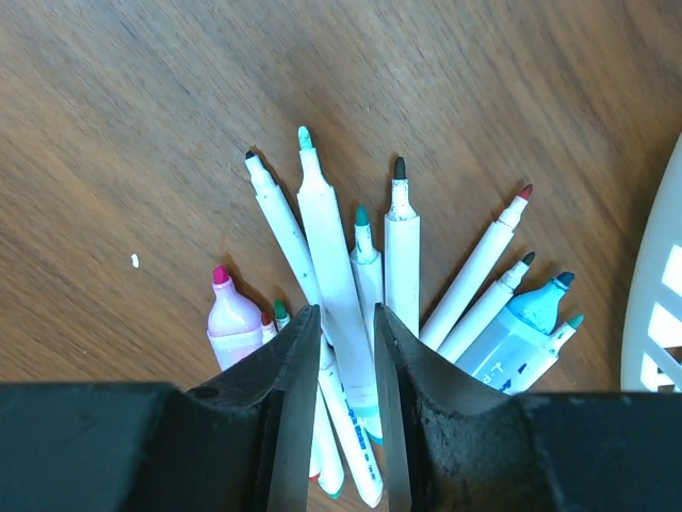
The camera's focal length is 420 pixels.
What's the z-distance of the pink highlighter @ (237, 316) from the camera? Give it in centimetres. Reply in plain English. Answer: In camera coordinates, the pink highlighter @ (237, 316) has a depth of 15.5 cm.
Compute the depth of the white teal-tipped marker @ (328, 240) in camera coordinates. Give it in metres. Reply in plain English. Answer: Looking through the camera, the white teal-tipped marker @ (328, 240) is about 0.146 m away.
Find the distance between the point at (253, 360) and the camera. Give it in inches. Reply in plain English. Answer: The depth of the point at (253, 360) is 3.7 in.
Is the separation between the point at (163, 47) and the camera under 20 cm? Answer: Yes.
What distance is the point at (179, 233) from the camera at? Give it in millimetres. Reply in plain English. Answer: The distance from the camera to the point at (179, 233) is 153 mm.
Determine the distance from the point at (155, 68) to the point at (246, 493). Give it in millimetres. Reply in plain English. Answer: A string stretched from the point at (155, 68) to the point at (246, 493) would measure 126 mm.
